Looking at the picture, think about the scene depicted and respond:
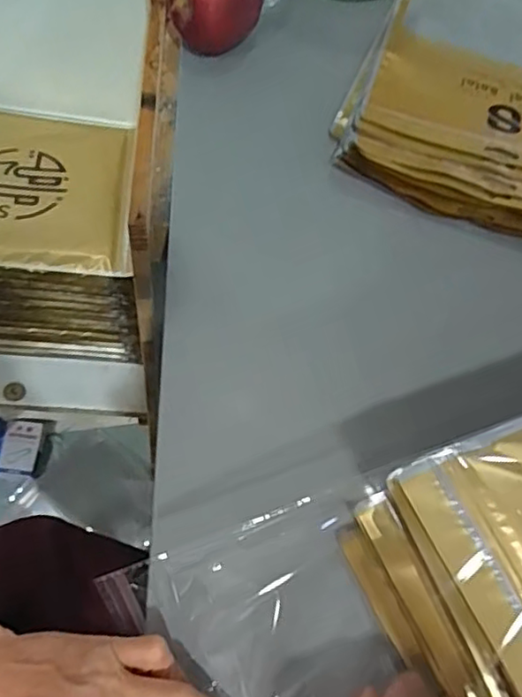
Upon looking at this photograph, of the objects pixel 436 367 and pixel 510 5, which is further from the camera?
pixel 510 5

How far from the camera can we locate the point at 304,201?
52.6 centimetres

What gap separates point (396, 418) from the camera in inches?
16.96

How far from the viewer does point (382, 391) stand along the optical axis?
439 millimetres

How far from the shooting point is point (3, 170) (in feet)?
2.310

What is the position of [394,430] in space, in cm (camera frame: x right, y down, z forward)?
(9.1, 5.8, 42.7)

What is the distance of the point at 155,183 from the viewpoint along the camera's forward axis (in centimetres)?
50.6

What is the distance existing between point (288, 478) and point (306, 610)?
0.267 feet

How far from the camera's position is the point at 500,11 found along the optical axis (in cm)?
63.6

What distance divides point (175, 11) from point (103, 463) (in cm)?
76.2

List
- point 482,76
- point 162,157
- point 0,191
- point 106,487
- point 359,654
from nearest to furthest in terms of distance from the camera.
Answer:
point 359,654, point 162,157, point 482,76, point 0,191, point 106,487

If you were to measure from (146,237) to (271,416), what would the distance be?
18.2 cm

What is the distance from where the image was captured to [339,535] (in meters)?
0.379

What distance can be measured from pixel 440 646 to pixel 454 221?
0.319m

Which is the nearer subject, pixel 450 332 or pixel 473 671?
pixel 473 671

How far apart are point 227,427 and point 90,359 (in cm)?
46.3

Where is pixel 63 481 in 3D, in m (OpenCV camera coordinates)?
(-0.349, 0.234, 1.052)

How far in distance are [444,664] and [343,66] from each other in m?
0.496

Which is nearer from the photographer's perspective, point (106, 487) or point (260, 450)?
point (260, 450)

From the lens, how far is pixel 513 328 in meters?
0.474

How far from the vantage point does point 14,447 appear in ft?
3.385

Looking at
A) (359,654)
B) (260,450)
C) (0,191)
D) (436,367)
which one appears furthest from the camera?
(0,191)

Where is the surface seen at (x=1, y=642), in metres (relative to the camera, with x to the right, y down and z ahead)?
(-0.140, 0.158, 0.316)
